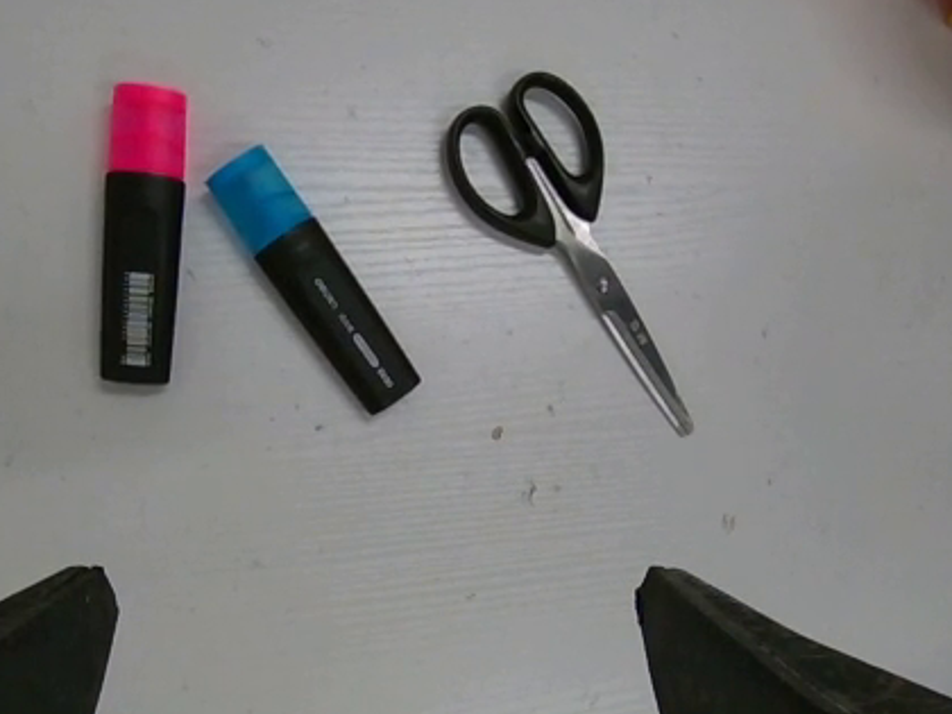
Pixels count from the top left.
Input: With y growing downward, would a filter keeping objects whose y is smaller than the y of the pink-capped highlighter seen at <148, 114> keep the blue-capped highlighter seen at <279, 232>? Format: JSON
Output: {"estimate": "no"}
Input: If the image gets a direction arrow showing which way the pink-capped highlighter seen at <148, 114> must move to reach the gripper, does it point right or left? Format: JSON
Output: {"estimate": "right"}
Input: If the robot turned its wrist camera as little as possible so that the pink-capped highlighter seen at <148, 114> ended up dead centre, would it turn left or right? Format: JSON
Output: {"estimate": "left"}
Input: Rotating the image by a half turn, which half holds the blue-capped highlighter seen at <279, 232>, right or left? Format: JSON
Output: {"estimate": "right"}
